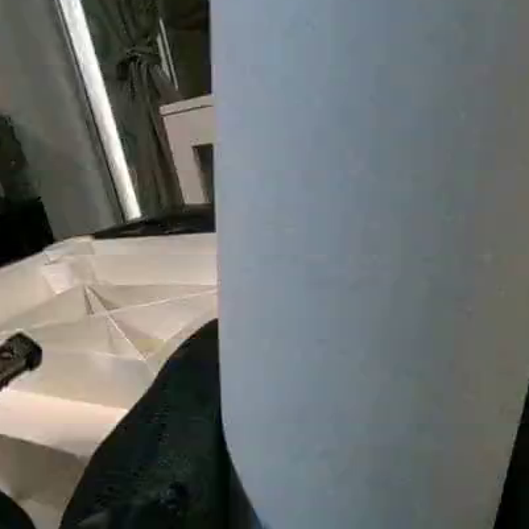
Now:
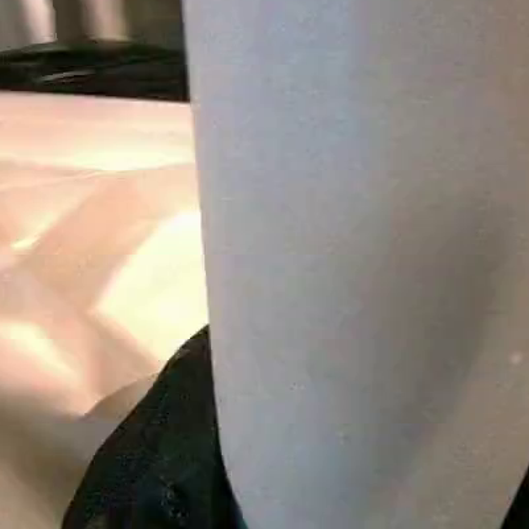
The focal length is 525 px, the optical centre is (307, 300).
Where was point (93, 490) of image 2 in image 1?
on the gripper
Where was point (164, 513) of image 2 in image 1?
on the gripper
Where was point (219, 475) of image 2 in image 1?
on the gripper
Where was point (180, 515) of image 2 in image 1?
on the gripper
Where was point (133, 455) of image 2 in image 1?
on the gripper
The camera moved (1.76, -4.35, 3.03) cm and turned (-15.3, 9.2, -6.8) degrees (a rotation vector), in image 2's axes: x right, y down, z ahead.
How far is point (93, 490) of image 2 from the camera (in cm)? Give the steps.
In image 1: it moves with the camera, so can't triangulate
Estimated depth ~ 6.3 cm
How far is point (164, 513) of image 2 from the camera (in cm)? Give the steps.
In image 1: it moves with the camera, so can't triangulate
Estimated depth ~ 6.4 cm
